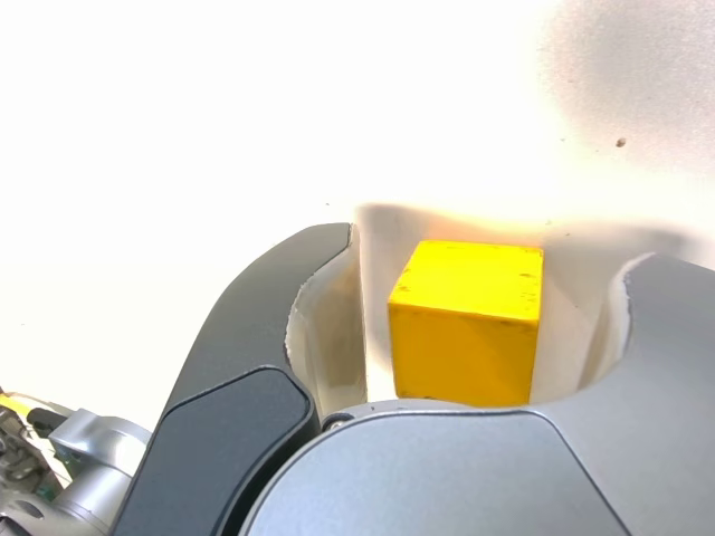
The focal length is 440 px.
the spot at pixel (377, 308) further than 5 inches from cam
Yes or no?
yes

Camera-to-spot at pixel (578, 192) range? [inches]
5.1 inches

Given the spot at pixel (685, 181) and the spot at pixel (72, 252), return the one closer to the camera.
the spot at pixel (685, 181)

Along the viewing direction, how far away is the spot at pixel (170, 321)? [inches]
9.5 inches

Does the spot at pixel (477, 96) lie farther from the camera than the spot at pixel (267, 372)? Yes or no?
yes

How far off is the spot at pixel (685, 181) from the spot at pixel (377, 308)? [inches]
4.3 inches

